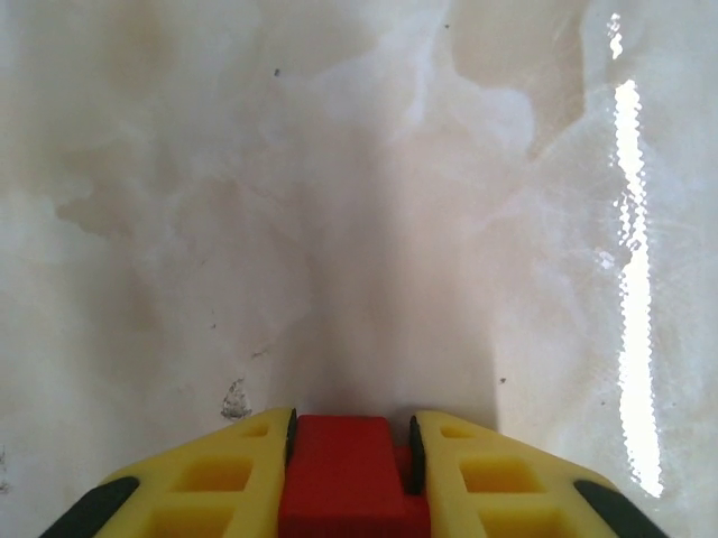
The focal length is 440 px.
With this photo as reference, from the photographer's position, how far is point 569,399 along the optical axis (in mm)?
88

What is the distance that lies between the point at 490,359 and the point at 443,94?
0.053 m

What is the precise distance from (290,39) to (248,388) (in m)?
0.075

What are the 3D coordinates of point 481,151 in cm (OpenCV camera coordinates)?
(2.5, -2.3, 8.5)

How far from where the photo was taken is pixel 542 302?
0.086 meters

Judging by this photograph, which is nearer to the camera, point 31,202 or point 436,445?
point 436,445

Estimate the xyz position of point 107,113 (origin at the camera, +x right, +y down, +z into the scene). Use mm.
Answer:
(-54, -35, 97)

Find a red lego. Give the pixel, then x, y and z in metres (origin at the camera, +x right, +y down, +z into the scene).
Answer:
(342, 488), at (-0.001, 0.034, 0.070)

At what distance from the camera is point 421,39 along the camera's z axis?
0.084m

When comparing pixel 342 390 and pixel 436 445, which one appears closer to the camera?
pixel 436 445

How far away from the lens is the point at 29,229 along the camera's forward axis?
104 mm

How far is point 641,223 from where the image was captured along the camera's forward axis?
0.082 meters

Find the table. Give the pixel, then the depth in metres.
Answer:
(359, 202), 0.090 metres

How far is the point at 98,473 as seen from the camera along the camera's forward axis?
0.360ft

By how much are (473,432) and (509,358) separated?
17 millimetres

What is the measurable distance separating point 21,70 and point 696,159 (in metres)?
0.141

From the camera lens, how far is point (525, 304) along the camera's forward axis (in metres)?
0.087

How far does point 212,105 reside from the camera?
0.303 ft
